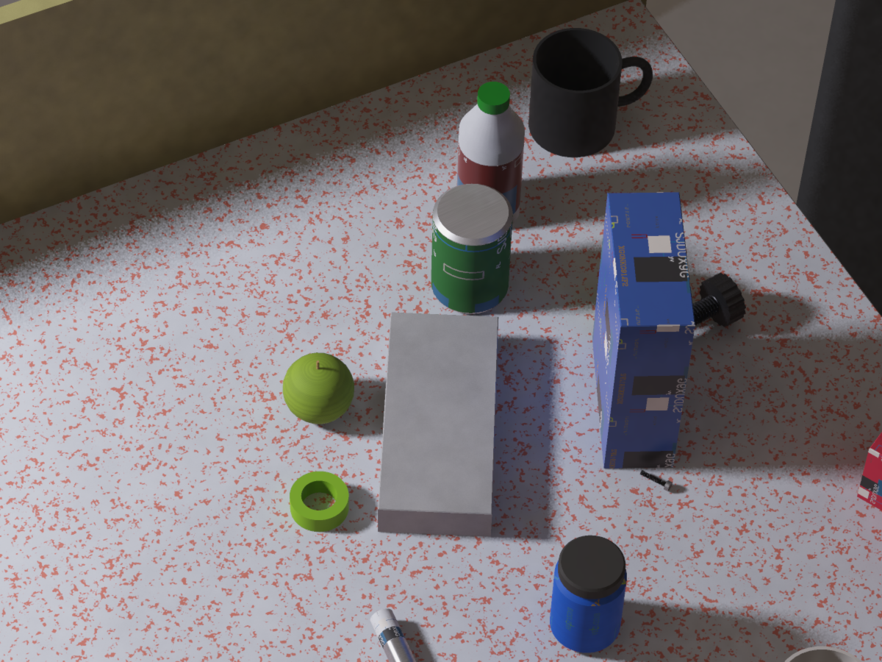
Input: From the camera, how far is the mug located at (579,91)?
A: 714 centimeters
B: 255 centimeters
C: 359 centimeters
D: 506 centimeters
Output: B
Input: How far away from the viewer does the bolt located at (719,301) sit?
A: 534 centimeters
B: 247 centimeters
C: 1154 centimeters
D: 114 centimeters
Output: B
Input: How far off is the jar located at (588,593) from whoever took this picture?
A: 385 centimeters
B: 220 centimeters
Output: B
Input: Estimate depth: the can located at (471,248).
A: 449 centimeters
B: 242 centimeters
C: 130 centimeters
D: 833 centimeters
Output: B
Input: Need the farther of the point at (378,335) and the point at (675,31) from the camera.
A: the point at (378,335)
B: the point at (675,31)
Output: B
Input: How much distance separates the camera from the point at (632,325)?
A: 1220 centimeters
B: 692 centimeters
C: 393 centimeters
D: 223 centimeters
Output: D
Input: In this picture, how far from the camera is the point at (866,488)?
A: 236 centimeters
B: 92 centimeters
C: 379 centimeters
D: 147 centimeters
Output: A
Input: Camera-to-point at (608,133) range?
A: 73 centimeters
B: 262 centimeters
C: 496 centimeters
D: 138 centimeters
Output: B
